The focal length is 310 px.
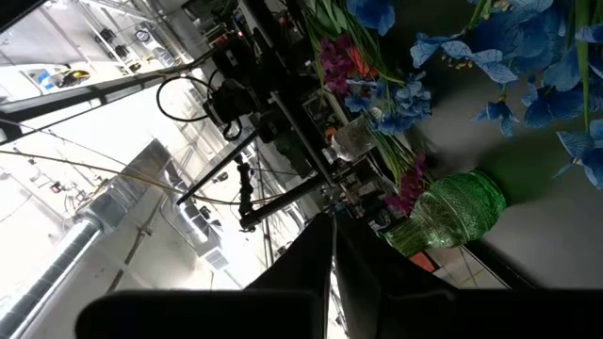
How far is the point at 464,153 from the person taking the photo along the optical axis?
0.336 metres

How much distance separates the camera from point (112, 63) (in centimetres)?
364.7

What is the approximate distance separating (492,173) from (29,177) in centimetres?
302.1

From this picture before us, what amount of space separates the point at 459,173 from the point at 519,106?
0.474 feet

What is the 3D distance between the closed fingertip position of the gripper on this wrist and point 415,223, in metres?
0.273

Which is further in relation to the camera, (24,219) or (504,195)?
(24,219)

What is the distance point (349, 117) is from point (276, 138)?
269 millimetres

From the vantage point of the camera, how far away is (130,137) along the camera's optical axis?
133.46 inches

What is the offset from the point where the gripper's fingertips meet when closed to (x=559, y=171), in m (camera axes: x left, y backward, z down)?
(-0.173, -0.107, -0.019)

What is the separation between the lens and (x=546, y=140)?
21.0 centimetres

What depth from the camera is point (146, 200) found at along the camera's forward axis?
323.0 cm

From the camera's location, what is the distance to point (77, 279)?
7.482 feet

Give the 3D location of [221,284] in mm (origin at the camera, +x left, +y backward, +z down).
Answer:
(987, -3643, 1349)

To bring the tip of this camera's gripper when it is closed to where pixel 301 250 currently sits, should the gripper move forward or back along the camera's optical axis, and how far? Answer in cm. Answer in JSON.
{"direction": "back", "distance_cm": 3.5}

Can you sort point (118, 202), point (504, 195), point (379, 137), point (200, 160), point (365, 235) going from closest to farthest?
point (365, 235) → point (504, 195) → point (379, 137) → point (118, 202) → point (200, 160)

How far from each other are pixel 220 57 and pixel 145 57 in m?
4.027

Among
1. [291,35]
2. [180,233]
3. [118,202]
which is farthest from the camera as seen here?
[180,233]

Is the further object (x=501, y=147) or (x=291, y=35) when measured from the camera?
(x=291, y=35)

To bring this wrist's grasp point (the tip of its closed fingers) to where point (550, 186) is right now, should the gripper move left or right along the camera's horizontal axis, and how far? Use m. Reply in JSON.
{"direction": "right", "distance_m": 0.183}

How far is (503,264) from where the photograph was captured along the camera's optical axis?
1.434 ft

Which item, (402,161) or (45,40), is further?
(45,40)

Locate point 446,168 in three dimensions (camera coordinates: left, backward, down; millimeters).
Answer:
(-194, -416, -6)

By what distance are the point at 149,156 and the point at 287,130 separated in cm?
338.5

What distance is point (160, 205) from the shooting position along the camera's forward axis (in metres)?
3.387

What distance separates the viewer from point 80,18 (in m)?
3.507

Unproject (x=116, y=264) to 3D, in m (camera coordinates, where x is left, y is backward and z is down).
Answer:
(1.630, -2.623, 0.797)

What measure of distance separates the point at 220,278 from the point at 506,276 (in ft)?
11.960
